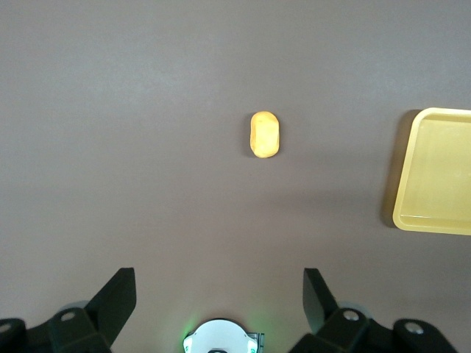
[request] move needed by the fingertips to reach the pale yellow potato at [263, 123], gripper frame
[reply] 6.1 cm right, 13.7 cm up and 40.7 cm forward.
